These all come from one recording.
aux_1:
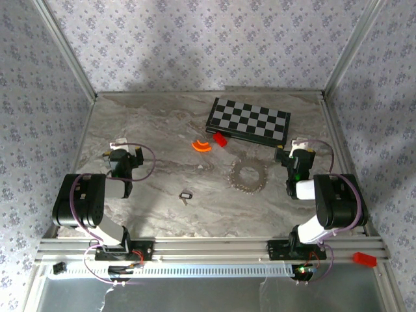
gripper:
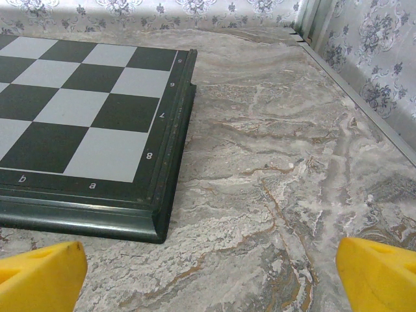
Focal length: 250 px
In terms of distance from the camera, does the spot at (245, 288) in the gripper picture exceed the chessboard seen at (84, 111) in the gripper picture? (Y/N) N
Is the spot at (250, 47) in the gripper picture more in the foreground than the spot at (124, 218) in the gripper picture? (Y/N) N
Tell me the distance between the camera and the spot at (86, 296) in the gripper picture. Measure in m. ~0.14 m
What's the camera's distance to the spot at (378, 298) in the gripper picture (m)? ~0.07 m
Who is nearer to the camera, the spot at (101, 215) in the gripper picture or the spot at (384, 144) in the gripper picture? The spot at (101, 215) in the gripper picture
